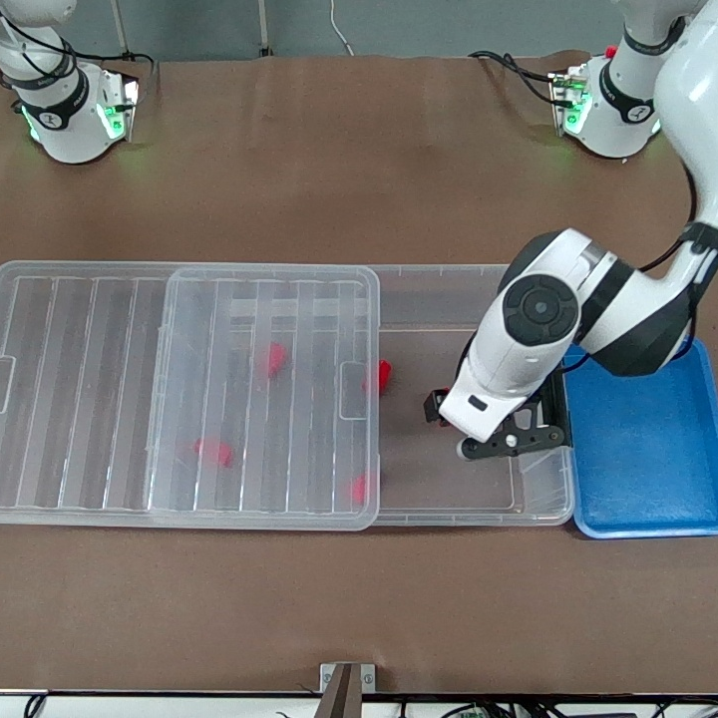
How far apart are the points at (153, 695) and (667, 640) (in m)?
0.784
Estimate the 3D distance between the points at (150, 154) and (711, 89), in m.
1.037
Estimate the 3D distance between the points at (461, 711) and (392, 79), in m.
1.185
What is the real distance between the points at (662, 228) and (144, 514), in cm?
106.0
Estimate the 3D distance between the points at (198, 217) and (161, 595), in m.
0.694
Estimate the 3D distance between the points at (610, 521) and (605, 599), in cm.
12.2
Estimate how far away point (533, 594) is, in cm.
100.6
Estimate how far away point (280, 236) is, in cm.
124.0
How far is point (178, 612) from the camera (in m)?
1.006
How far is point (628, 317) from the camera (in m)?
0.635
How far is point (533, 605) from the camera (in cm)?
100.0
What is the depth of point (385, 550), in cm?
103.1
